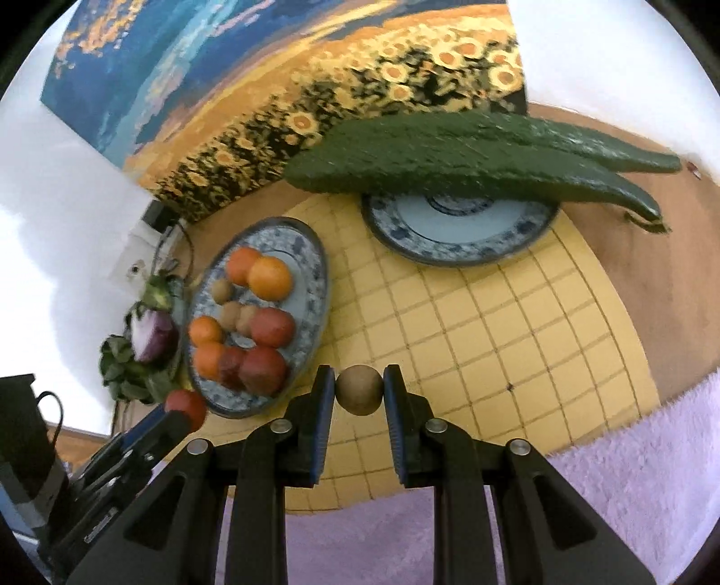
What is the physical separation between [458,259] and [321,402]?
0.11 metres

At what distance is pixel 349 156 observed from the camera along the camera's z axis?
6.82 inches

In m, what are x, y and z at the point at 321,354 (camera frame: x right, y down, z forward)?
(-0.027, 0.037, 0.188)

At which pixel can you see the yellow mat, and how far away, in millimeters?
(495, 341), 142 millimeters

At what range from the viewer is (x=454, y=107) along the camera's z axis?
19.9 centimetres

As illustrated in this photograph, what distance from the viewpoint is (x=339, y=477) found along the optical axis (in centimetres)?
15.0

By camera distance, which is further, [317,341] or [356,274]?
[356,274]

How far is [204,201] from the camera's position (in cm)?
34.2

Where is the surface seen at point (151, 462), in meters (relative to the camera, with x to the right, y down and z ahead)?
(-0.123, 0.095, 0.107)

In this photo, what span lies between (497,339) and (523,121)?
13.9cm

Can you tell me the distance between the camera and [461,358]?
5.78 inches

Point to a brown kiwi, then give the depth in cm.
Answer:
[358,390], 11.4 cm

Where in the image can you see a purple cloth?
(630,472)

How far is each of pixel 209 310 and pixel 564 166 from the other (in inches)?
12.51

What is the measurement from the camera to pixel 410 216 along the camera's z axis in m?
0.19

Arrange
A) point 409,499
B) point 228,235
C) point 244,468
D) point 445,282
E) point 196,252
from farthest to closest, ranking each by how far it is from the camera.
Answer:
point 196,252, point 228,235, point 445,282, point 409,499, point 244,468

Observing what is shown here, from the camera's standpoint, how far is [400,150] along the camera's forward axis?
0.508 ft

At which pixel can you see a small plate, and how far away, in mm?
(459, 234), 169 mm

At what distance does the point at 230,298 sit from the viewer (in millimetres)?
238

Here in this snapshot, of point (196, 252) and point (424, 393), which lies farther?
point (196, 252)

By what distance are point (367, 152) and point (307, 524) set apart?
25.0 cm

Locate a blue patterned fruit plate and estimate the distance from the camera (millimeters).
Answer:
(315, 278), 200 millimeters
